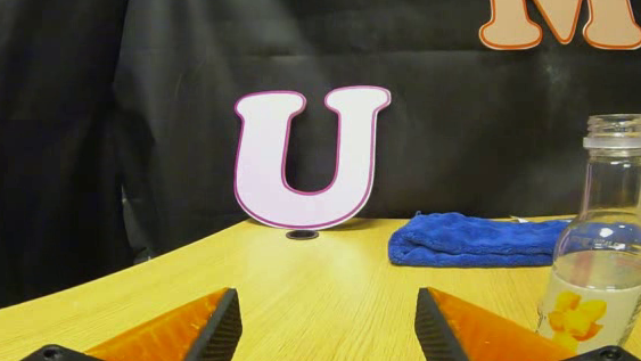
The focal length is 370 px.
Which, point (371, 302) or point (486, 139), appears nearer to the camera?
point (371, 302)

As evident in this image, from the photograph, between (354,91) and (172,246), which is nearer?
(354,91)

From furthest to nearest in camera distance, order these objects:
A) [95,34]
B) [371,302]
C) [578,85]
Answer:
1. [95,34]
2. [578,85]
3. [371,302]

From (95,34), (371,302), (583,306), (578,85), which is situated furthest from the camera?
(95,34)

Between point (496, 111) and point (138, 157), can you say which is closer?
point (496, 111)

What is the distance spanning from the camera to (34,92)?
0.598 metres

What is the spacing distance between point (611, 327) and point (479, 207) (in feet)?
1.994

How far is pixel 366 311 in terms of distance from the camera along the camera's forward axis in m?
0.368

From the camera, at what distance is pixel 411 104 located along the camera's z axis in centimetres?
68.8

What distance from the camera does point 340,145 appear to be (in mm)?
724

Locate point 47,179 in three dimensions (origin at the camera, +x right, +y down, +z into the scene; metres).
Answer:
(-0.622, 0.022, 0.663)

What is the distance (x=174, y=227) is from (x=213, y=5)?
0.630 meters

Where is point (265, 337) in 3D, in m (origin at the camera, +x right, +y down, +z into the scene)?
(-0.052, 0.171, 0.316)

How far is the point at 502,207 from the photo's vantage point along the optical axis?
69.2 centimetres

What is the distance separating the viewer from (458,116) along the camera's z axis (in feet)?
2.185

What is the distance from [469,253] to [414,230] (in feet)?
0.286

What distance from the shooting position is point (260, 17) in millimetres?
746

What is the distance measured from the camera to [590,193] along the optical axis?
0.150 metres

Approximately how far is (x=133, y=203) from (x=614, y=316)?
38.46 inches

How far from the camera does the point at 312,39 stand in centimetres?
72.6

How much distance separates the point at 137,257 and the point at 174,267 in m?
0.527

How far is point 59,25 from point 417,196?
36.41 inches

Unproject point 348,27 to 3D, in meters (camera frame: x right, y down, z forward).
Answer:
(0.058, -0.358, 0.692)
